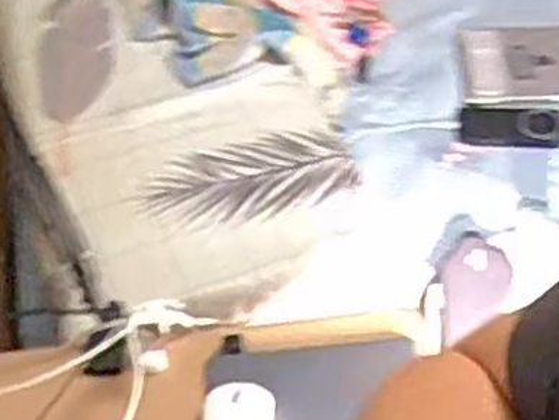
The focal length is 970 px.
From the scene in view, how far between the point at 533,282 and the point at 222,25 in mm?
540

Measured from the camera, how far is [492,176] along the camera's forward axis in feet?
4.199

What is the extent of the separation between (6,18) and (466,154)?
669 mm

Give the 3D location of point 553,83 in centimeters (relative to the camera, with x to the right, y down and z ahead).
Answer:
(39.8, -18.3, 140.9)

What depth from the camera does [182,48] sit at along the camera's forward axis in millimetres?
1347

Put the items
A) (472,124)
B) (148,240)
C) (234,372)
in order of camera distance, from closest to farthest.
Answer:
(234,372)
(148,240)
(472,124)

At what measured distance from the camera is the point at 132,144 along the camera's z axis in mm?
1204

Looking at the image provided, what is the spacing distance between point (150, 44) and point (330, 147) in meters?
0.318

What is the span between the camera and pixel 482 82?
142.4 centimetres

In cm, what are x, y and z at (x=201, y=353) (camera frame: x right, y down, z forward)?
(-8.0, 14.8, 99.6)

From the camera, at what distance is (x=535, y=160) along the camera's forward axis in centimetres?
129.6

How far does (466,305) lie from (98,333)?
44.5 cm

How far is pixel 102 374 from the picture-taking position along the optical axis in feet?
3.107

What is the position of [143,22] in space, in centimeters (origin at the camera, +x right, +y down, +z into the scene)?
(-18.9, -26.0, 137.8)

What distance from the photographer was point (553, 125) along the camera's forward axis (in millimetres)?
1339

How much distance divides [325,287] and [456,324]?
171mm

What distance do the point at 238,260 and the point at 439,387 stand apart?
681mm

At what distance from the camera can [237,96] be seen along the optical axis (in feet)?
4.162

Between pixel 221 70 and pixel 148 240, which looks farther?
pixel 221 70

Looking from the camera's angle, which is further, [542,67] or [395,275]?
[542,67]

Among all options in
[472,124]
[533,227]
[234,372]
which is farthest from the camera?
[472,124]

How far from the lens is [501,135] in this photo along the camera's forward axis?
135.2 centimetres

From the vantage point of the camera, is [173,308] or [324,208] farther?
[324,208]
